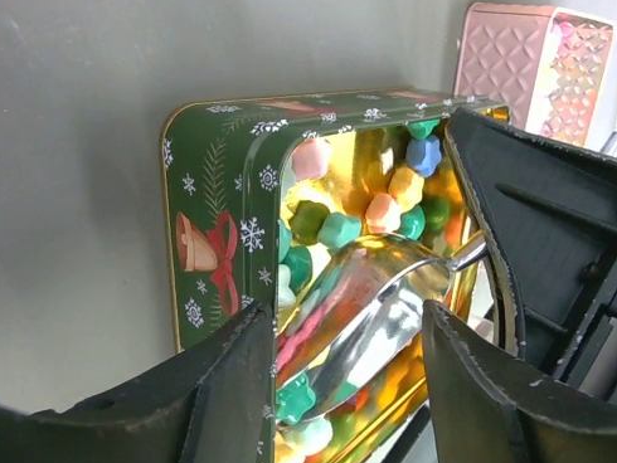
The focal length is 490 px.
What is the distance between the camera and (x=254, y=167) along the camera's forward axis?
133 mm

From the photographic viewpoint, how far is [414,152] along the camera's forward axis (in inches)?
10.24

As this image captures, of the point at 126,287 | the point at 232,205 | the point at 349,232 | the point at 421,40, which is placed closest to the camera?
the point at 232,205

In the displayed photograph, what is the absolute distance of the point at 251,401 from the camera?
0.12 meters

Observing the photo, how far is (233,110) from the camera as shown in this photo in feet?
0.52

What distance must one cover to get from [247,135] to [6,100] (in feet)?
0.20

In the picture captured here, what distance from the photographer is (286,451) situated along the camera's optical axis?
208mm

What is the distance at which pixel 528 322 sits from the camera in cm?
16.5

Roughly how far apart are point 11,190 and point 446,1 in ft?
0.77

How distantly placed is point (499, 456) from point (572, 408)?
13 mm

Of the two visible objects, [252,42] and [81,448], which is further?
[252,42]

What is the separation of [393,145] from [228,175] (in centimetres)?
13.7

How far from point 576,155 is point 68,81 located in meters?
0.16

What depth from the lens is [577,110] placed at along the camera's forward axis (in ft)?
1.33

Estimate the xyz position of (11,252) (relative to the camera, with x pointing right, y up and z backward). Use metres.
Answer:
(-0.082, -0.006, -0.141)

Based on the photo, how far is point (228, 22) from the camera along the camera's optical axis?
0.561ft

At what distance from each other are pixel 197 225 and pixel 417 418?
36.4 centimetres

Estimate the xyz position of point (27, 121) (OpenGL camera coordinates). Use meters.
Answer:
(-0.074, 0.029, -0.135)

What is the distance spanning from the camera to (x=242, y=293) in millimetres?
152

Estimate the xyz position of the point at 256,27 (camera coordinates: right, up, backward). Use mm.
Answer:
(-19, 73, -180)

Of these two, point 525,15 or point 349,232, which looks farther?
point 525,15

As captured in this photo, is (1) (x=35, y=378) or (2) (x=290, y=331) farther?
(2) (x=290, y=331)

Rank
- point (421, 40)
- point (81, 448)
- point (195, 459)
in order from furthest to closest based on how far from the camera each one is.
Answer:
1. point (421, 40)
2. point (195, 459)
3. point (81, 448)
